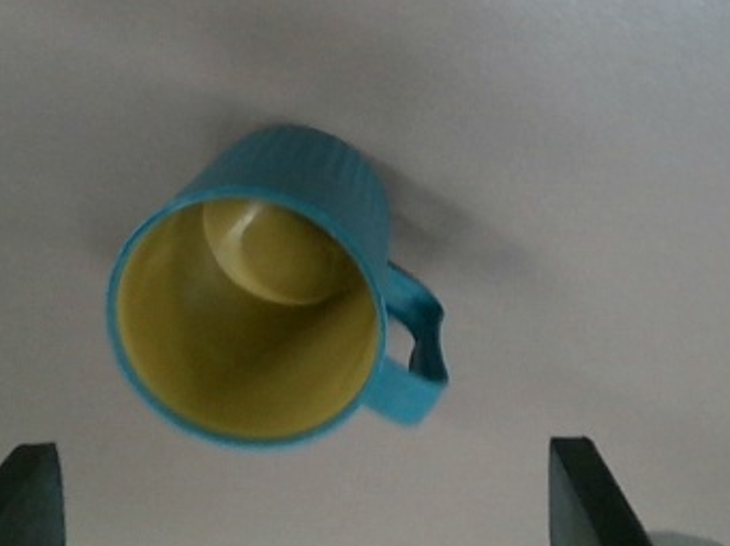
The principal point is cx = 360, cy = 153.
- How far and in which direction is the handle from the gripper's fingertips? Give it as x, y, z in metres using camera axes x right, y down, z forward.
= 0.025, 0.018, 0.101
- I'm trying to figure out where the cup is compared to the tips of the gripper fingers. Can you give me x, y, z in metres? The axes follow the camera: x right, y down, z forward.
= -0.030, -0.005, 0.167
